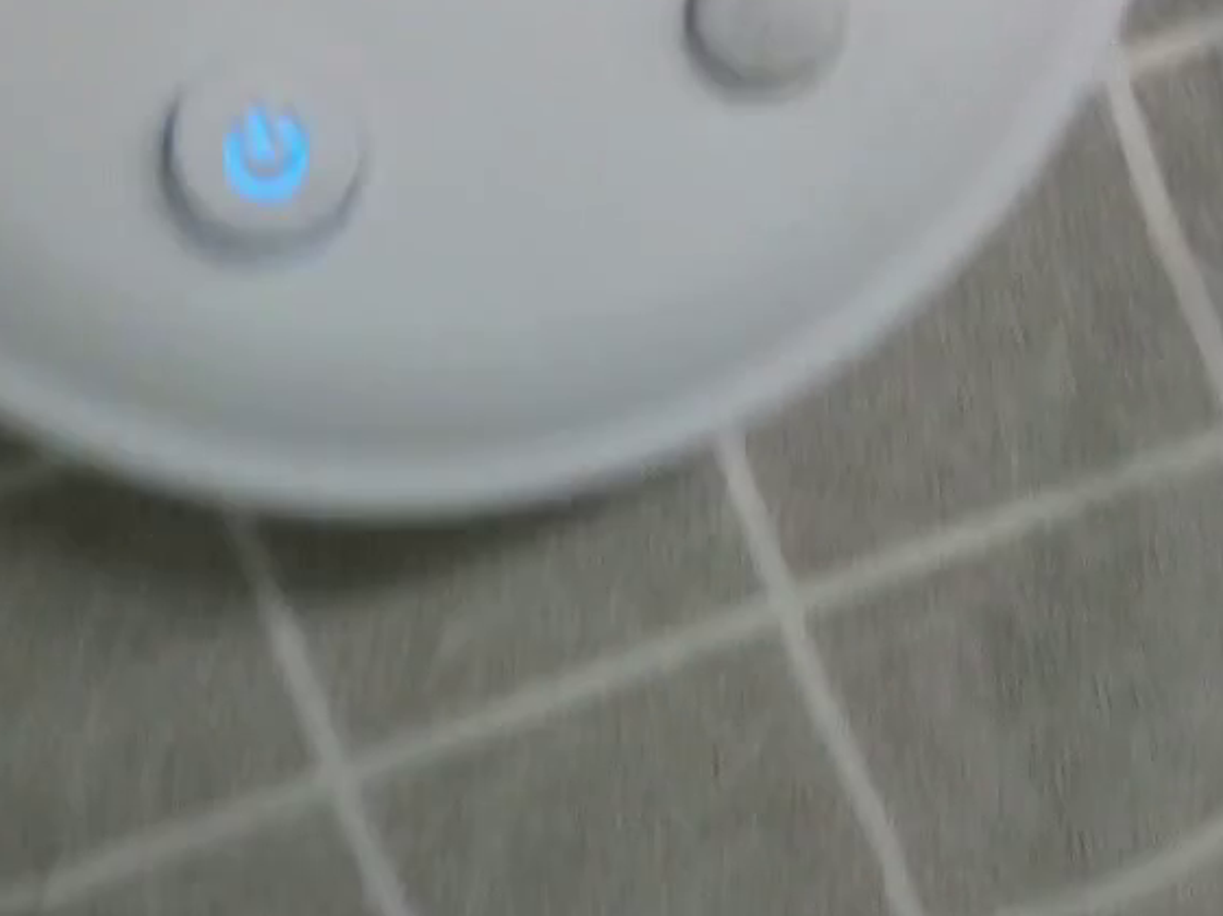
(1) teleop here, will the blue-lit button @ [253, 208] fit between the pads at 3.3 cm open?
1: No
2: Yes
Solution: 2: Yes
(2) Where along the depth axis is the blue-lit button @ [253, 208], counting from the camera?
1: 9 cm
2: 5 cm
3: 16 cm
Solution: 3: 16 cm
